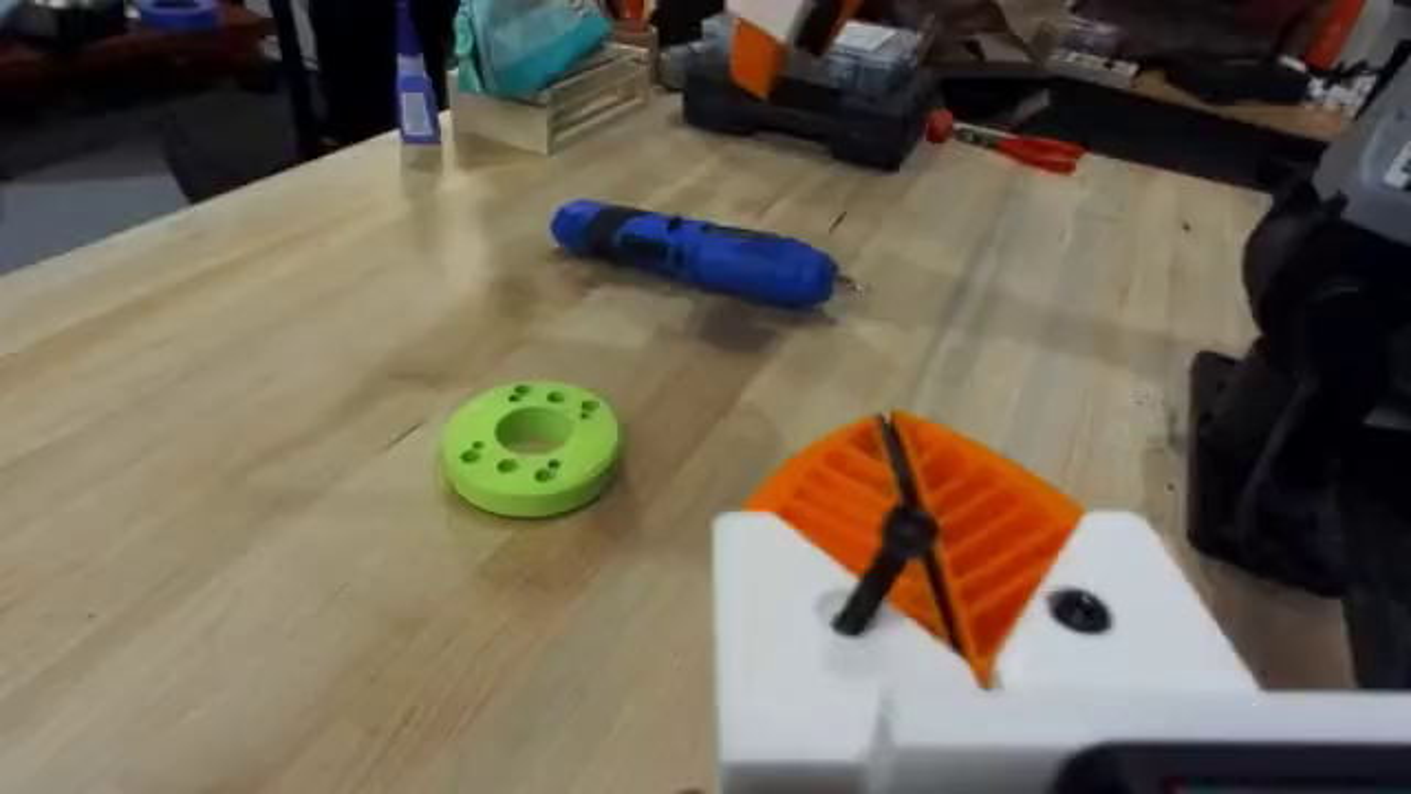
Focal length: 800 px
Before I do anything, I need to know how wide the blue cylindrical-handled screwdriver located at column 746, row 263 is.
Around 44 millimetres.
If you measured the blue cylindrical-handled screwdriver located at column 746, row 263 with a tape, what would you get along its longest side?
Around 224 millimetres.
